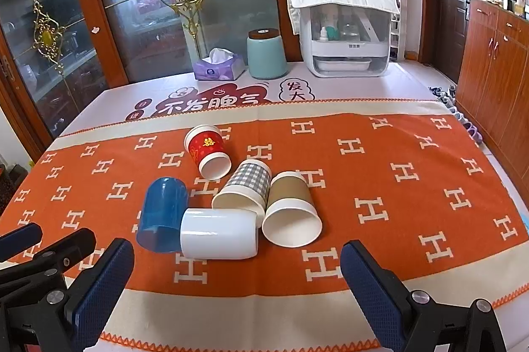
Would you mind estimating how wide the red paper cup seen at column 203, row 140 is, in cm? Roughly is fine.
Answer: 6 cm
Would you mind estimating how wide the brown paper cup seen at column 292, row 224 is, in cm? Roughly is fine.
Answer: 6 cm
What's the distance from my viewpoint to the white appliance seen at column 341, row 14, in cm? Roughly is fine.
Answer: 57 cm
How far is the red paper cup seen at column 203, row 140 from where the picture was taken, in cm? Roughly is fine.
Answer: 44 cm
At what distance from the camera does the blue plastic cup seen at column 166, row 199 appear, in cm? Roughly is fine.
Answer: 36 cm
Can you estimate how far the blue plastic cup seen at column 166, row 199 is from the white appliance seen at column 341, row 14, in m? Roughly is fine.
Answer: 0.65 m
